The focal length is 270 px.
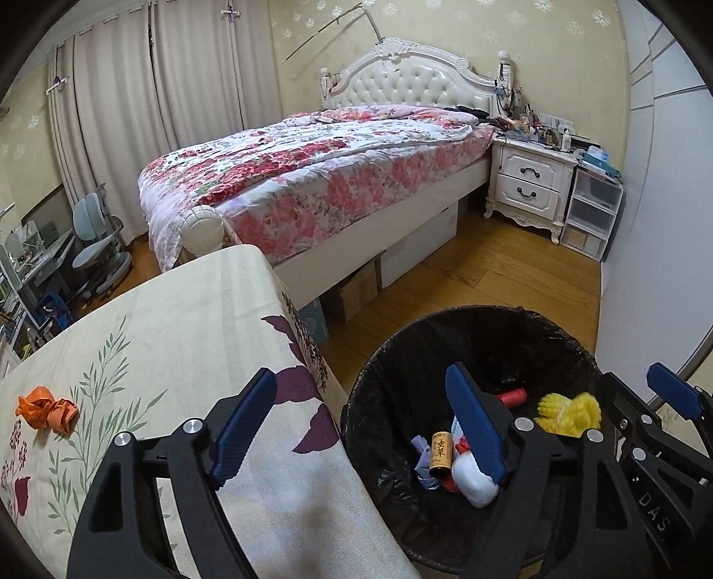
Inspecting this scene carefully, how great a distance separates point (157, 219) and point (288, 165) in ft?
1.162

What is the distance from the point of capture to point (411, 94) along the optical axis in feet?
5.619

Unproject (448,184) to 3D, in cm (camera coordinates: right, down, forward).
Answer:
(41.3, -52.9, 113.1)

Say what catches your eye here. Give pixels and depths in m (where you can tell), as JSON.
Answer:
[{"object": "bed", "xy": [312, 178], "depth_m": 0.622}, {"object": "black-lined trash bin", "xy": [552, 329], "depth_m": 0.249}, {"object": "table", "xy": [178, 321], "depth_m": 0.218}, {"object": "yellow foam net", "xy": [567, 412]}, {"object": "white wad", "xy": [474, 483], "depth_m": 0.195}]

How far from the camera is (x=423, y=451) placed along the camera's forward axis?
0.263 metres

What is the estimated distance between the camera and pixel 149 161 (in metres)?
1.774

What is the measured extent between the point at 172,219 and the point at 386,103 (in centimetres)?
215.7

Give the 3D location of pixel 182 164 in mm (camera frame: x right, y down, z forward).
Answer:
(-993, -767, 1172)

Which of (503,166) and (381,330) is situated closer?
(381,330)

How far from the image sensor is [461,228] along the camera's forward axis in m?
1.540

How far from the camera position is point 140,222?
199.0cm

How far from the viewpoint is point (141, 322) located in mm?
220

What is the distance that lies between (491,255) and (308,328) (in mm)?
1015

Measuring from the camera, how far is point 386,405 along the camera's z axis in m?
0.250

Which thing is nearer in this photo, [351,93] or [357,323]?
[357,323]

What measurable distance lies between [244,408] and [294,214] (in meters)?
0.607

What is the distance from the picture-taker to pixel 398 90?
69.04 inches

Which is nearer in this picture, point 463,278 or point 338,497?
point 338,497
